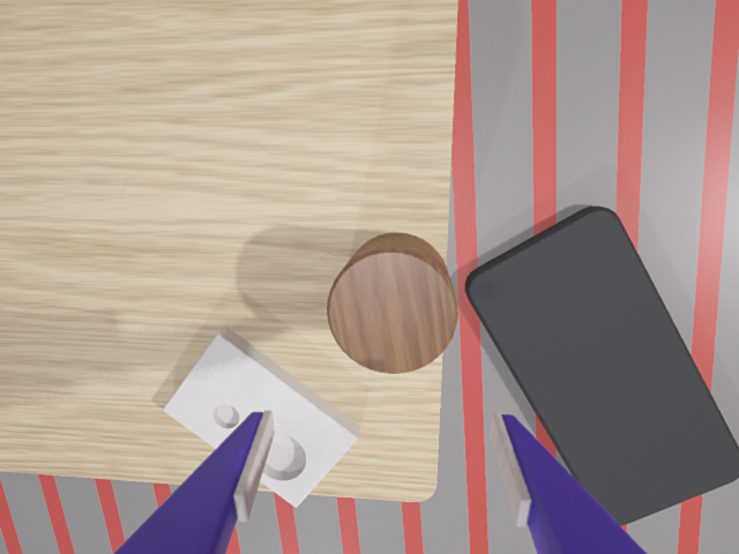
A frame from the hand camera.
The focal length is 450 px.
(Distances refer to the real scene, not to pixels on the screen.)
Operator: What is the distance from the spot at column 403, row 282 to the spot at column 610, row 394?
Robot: 115 mm.
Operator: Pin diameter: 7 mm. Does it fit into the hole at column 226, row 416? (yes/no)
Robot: Yes.
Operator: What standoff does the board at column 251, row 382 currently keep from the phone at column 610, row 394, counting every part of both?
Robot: 78 mm.
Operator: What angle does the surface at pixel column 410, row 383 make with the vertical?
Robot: 90 degrees.
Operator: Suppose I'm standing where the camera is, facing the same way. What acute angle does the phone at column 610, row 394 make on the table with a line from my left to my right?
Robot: 58 degrees.
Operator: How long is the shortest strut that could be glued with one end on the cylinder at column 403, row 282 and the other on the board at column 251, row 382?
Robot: 45 mm.
